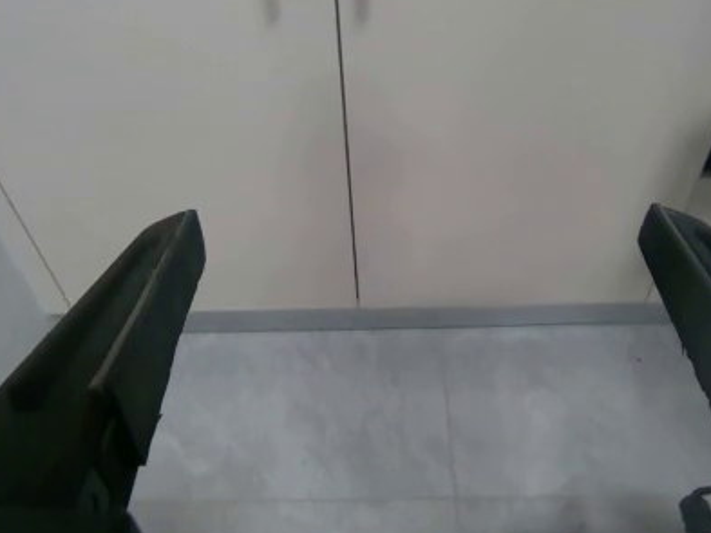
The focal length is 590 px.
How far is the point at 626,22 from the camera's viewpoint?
0.556m

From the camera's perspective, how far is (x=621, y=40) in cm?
57.0

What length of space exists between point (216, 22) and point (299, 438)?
562 mm

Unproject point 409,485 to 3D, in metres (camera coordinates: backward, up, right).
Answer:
(-0.794, -0.295, 0.075)

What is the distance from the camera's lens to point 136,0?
548 millimetres

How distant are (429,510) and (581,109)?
53.4 centimetres

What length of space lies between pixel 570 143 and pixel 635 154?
82mm

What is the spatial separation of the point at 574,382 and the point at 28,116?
2.629 feet

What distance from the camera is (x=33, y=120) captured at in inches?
25.07

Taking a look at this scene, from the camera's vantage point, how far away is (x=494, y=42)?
0.574m

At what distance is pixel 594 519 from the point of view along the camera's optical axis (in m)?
0.748

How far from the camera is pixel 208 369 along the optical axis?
93.5 cm

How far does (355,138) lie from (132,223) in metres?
0.303

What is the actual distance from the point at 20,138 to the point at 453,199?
0.495m

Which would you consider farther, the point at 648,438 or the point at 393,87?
the point at 648,438

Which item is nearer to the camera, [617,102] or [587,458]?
[617,102]

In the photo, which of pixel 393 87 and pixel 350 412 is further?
pixel 350 412

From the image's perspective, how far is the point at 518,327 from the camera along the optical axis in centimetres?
95.5

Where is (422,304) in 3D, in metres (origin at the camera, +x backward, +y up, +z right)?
(-0.862, -0.055, 0.101)

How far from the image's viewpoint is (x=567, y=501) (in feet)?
2.509

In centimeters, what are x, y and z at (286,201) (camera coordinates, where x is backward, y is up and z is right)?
(-72.2, 8.0, -8.2)
